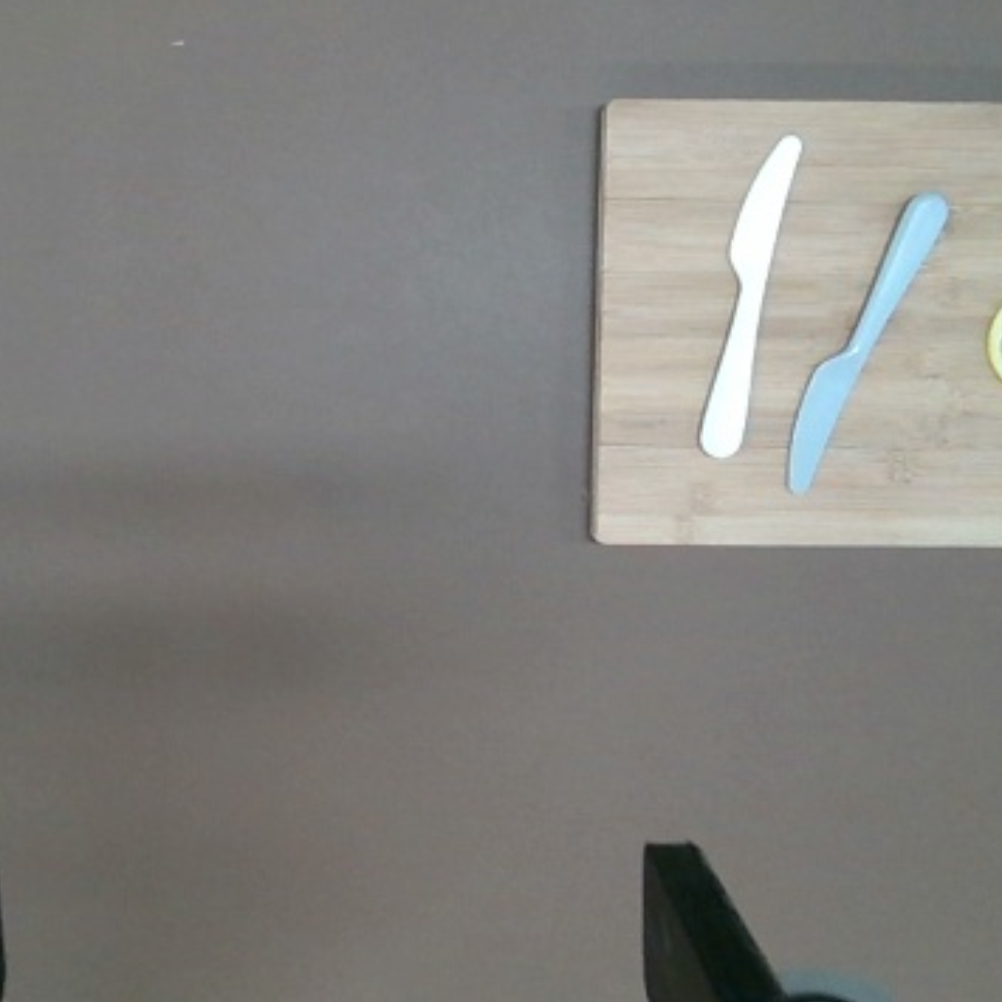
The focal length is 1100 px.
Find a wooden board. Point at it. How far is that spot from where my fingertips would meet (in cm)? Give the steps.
Where the fingertips would meet: pixel (321, 865), depth: about 16.4 cm
Wooden board: pixel (946, 461), depth: about 59.4 cm
Forward = object depth - fingertip depth = 59.4 - 16.4 = 43.0 cm
Right of the fingertips: about 31.3 cm
Down from the fingertips: about -6.3 cm
Straight-line distance = sqrt(forward^2 + right^2 + down^2) = sqrt(43.0^2 + 31.3^2 + (-6.3)^2) = 53.6 cm
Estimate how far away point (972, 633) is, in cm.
61.8
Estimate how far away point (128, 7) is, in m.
0.583
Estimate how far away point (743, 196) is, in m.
0.578
